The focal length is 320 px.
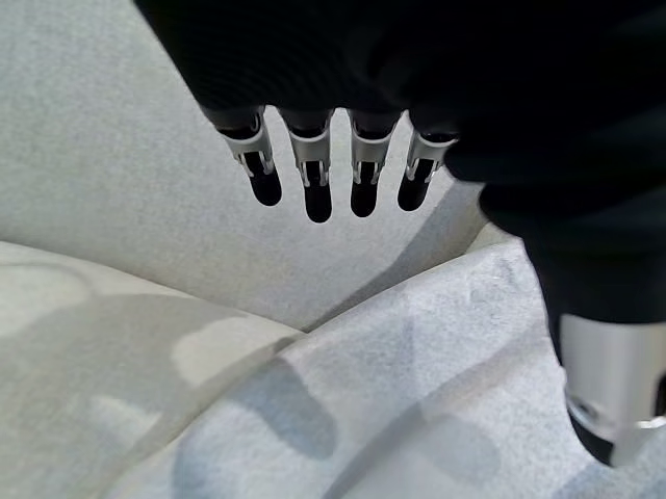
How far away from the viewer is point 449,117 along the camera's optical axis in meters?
0.057

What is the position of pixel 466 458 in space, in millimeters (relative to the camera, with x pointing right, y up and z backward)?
(63, -96, -164)

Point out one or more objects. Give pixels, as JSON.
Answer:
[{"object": "sofa", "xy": [126, 187]}]

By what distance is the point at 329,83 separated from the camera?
0.064 m

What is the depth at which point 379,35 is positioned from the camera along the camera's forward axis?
5.1cm

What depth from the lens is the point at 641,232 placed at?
0.158 feet

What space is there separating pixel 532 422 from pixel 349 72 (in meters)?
0.190

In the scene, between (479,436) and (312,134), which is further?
(479,436)

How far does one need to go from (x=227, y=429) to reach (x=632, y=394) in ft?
0.493

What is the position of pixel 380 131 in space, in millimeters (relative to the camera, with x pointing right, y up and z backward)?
(15, 50, -120)

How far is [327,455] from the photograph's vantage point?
0.525 feet

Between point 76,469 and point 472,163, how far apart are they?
185 mm

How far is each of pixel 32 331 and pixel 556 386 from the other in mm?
291

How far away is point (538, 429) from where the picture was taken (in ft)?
0.556

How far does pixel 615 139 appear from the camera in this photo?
0.045 metres

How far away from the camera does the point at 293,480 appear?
14.9 cm

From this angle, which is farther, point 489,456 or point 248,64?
point 489,456

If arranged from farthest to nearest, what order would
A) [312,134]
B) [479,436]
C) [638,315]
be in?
[479,436] > [312,134] > [638,315]
